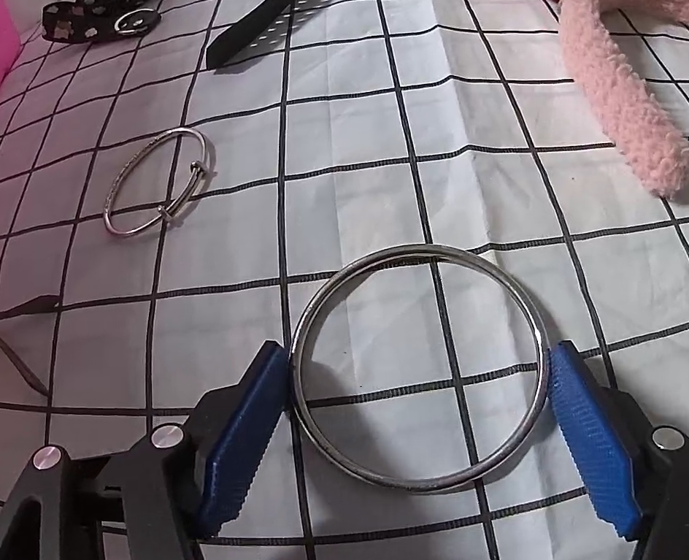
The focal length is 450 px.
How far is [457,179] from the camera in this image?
0.14 m

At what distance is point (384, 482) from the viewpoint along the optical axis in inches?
4.27

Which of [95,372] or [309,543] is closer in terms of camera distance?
[309,543]

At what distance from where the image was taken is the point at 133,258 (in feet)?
0.50

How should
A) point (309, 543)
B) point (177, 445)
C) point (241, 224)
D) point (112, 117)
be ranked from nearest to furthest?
1. point (177, 445)
2. point (309, 543)
3. point (241, 224)
4. point (112, 117)

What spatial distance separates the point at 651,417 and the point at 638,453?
5.5 centimetres

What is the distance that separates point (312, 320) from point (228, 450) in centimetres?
5.9

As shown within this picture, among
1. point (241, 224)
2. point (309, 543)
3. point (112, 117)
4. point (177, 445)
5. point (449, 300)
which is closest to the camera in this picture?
point (177, 445)

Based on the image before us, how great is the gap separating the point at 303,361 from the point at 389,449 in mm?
35

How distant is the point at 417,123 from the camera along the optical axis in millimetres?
158

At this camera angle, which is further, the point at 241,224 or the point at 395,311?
the point at 241,224

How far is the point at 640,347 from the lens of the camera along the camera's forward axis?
113 mm

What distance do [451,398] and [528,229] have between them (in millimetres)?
60

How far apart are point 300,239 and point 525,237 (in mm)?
72

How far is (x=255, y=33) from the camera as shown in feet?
0.64

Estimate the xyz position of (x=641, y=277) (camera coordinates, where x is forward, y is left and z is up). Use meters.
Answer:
(0.122, -0.095, -0.001)

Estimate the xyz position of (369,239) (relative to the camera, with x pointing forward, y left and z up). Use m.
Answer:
(0.141, -0.008, 0.013)

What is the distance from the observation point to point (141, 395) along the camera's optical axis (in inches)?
5.09

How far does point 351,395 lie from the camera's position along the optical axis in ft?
0.40

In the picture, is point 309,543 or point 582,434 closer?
point 582,434

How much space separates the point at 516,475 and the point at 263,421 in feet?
0.22

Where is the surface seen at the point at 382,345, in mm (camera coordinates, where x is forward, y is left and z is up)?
(126, -10, -19)

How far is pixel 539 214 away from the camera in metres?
0.14
